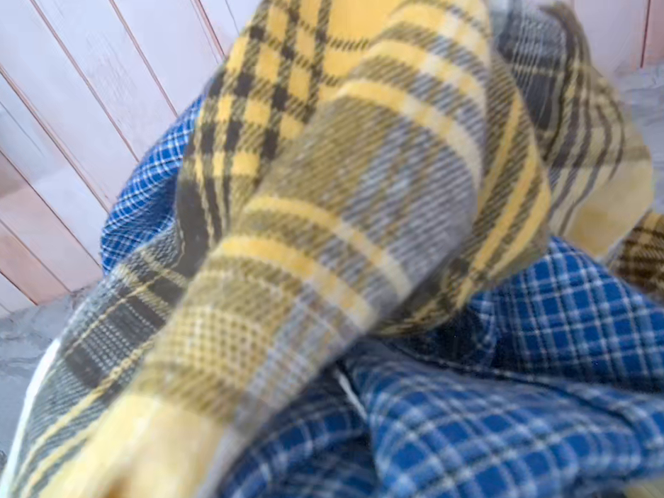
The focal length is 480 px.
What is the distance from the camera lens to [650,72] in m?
0.535

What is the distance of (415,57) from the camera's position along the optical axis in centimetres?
7.3

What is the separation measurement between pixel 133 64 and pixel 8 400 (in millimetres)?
405

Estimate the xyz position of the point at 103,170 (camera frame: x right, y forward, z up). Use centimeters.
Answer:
(-27.8, 54.7, 8.8)

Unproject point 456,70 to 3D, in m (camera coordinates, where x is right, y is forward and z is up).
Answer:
(0.017, 0.073, 0.023)

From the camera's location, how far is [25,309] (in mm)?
631

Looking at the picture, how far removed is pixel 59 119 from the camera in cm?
50.2

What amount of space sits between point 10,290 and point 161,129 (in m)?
0.352

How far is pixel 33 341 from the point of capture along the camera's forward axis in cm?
57.8

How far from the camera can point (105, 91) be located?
19.43 inches

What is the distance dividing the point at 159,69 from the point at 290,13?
455mm

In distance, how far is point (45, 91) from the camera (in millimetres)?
482

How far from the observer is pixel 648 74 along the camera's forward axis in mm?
534

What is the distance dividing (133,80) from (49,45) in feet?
0.278

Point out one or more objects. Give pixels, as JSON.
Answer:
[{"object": "cloth", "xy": [458, 462]}, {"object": "plaid", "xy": [346, 168]}]
